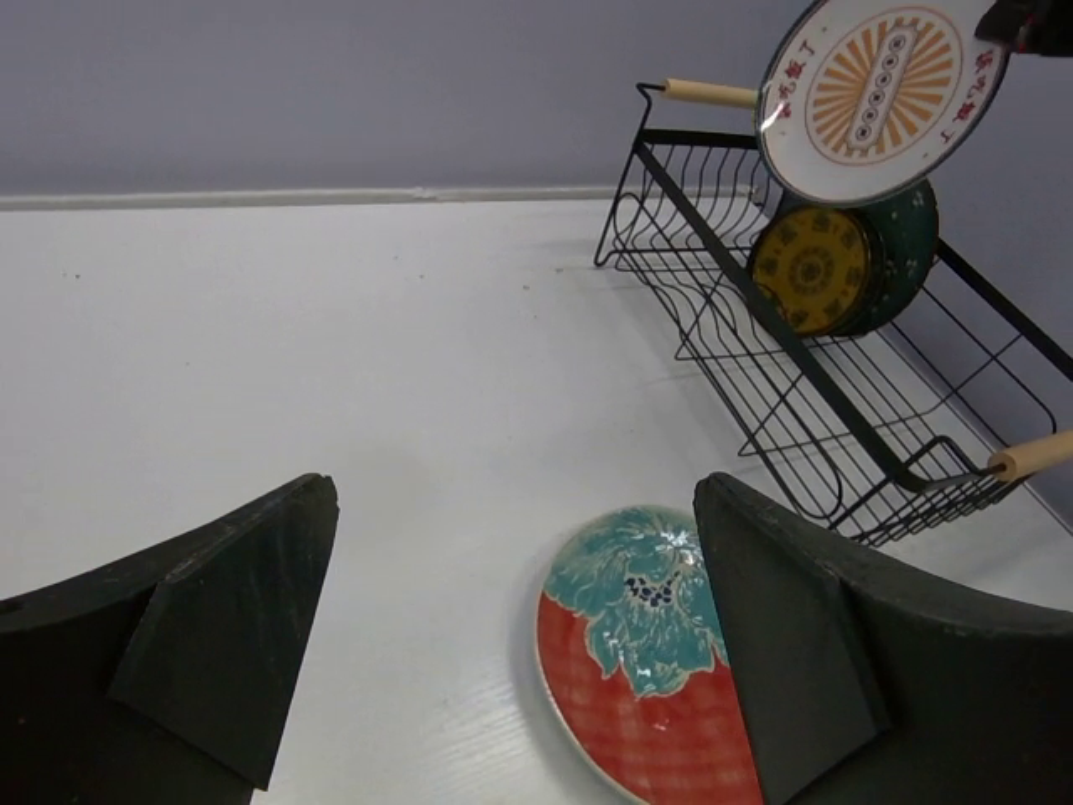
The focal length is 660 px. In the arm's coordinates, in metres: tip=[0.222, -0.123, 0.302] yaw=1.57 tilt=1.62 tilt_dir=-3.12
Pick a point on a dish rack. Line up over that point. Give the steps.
Dish rack: at (869, 428)
Going straight down, the gripper lands at: (390, 786)
Error right in the picture ≈ 0.279 m
Error up in the picture ≈ 0.202 m
Picture right, in the arm's axes = (cos(yaw), sin(yaw)) = (cos(1.57), sin(1.57)) = (0.001, 1.000)
Picture up, in the arm's axes = (-sin(yaw), cos(yaw)) = (-1.000, 0.001)
Move = error right * picture right + error up * picture up = 0.279 * (0.001, 1.000) + 0.202 * (-1.000, 0.001) = (-0.202, 0.279) m
New position = tip + move = (0.222, -0.123) + (-0.202, 0.279) = (0.020, 0.156) m
Distance to move = sqrt((-0.202)^2 + 0.279^2) = 0.344 m
Lined up before the move (within 0.02 m)? 0.344 >= 0.02, so no
